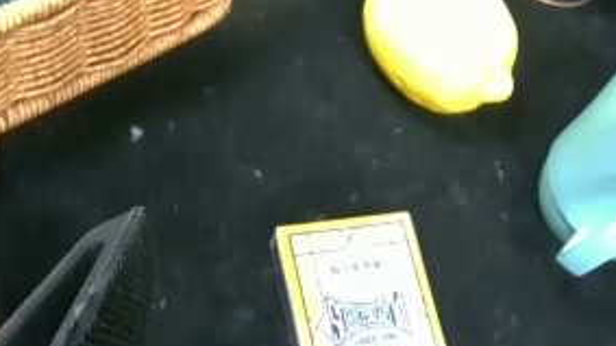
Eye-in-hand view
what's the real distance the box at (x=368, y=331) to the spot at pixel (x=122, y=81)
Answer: 6.5 inches.
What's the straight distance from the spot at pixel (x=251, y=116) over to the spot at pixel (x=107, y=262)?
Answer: 9.9 inches.
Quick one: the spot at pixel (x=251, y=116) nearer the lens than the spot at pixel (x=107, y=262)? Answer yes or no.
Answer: No.
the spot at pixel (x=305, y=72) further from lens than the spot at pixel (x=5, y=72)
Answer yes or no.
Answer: Yes.
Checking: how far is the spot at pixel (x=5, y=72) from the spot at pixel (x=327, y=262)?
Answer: 5.8 inches.
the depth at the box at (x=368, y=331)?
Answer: 11.2 inches.
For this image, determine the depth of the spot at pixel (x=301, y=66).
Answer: 14.4 inches.
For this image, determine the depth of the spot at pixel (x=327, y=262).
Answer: 11.7 inches.
